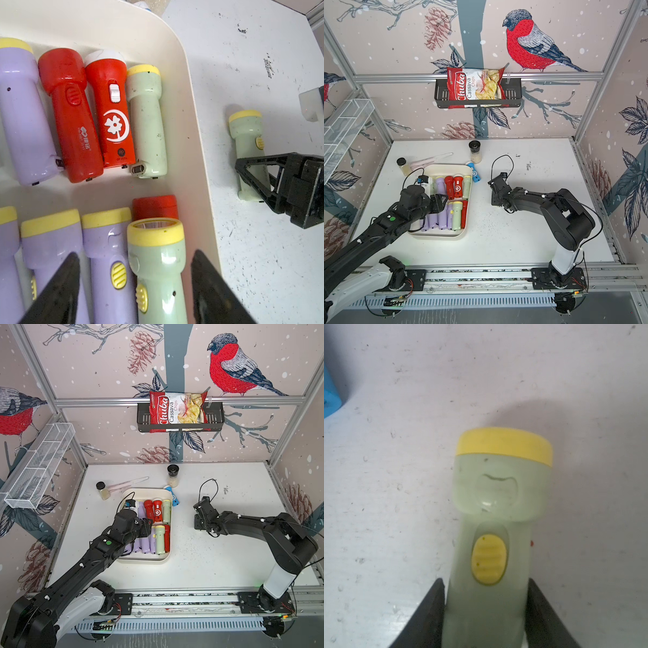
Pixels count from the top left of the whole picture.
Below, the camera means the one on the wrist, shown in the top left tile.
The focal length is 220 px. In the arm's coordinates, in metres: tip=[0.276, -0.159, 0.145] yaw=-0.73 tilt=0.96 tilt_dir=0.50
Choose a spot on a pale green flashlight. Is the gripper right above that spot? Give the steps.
Pale green flashlight: pixel (158, 269)
Spot straight below the gripper: (82, 249)
Offset right in the image ≈ 0.044 m
Offset up in the image ≈ -0.012 m
Image right, in the arm's axes = (cos(yaw), sin(yaw)) = (cos(-0.73), sin(-0.73)) = (0.745, -0.667)
Image up, in the arm's axes = (-sin(yaw), cos(yaw)) = (0.667, 0.745)
Move = offset right × image right + offset up × image up = 0.044 × (0.745, -0.667) + (-0.012) × (0.667, 0.745) = (0.025, -0.038) m
New position = tip + move = (0.276, -0.159) + (0.025, -0.038) = (0.301, -0.197) m
Length of the move = √(0.025² + (-0.038)²) = 0.045 m
Lined up (within 0.02 m)? 0.045 ≥ 0.02, so no
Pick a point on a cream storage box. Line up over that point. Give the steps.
Cream storage box: pixel (185, 80)
Spot straight below the gripper: (82, 249)
Offset right in the image ≈ 0.086 m
Offset up in the image ≈ 0.152 m
Image right, in the arm's axes = (cos(yaw), sin(yaw)) = (cos(-0.73), sin(-0.73)) = (0.745, -0.667)
Image up, in the arm's axes = (-sin(yaw), cos(yaw)) = (0.667, 0.745)
Move = offset right × image right + offset up × image up = 0.086 × (0.745, -0.667) + 0.152 × (0.667, 0.745) = (0.165, 0.056) m
New position = tip + move = (0.276, -0.159) + (0.165, 0.056) = (0.441, -0.103) m
Length of the move = √(0.165² + 0.056²) = 0.174 m
Lined up to begin with (within 0.02 m)? 0.174 ≥ 0.02, so no
